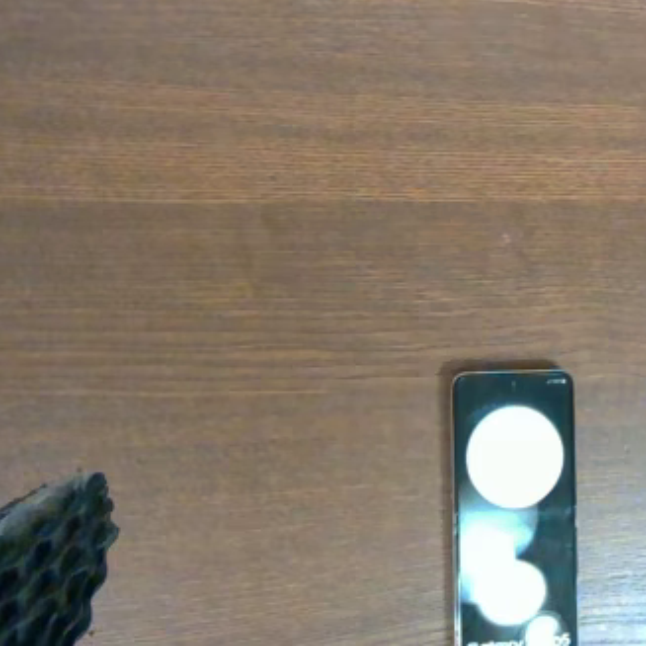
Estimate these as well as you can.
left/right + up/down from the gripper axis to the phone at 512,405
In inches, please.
2.1 inches right / 5.8 inches down.

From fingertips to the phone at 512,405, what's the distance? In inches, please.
10.9 inches.

